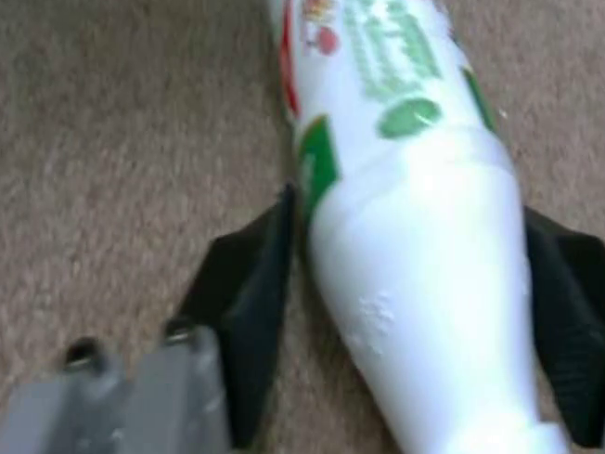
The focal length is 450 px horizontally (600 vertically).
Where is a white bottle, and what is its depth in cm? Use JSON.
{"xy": [413, 211], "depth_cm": 9.6}
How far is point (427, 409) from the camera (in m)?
0.093
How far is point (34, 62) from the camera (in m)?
0.132
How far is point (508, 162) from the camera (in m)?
0.108
